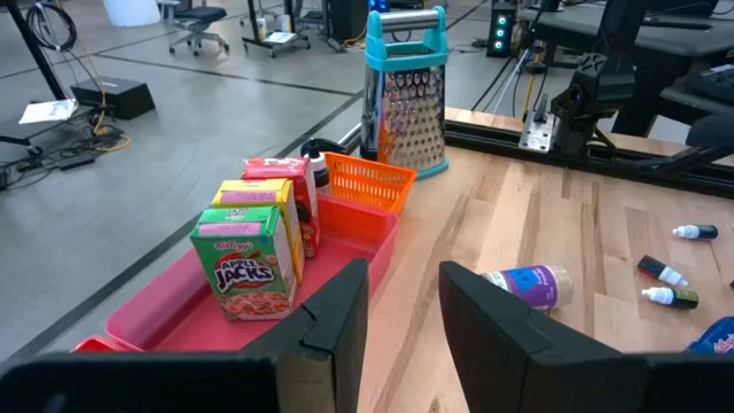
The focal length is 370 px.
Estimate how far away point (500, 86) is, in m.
3.260
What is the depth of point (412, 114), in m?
0.559
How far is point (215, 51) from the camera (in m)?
4.299
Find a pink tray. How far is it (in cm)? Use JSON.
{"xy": [169, 319], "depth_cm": 38.3}
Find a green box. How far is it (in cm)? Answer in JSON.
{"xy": [237, 234], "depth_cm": 32.4}
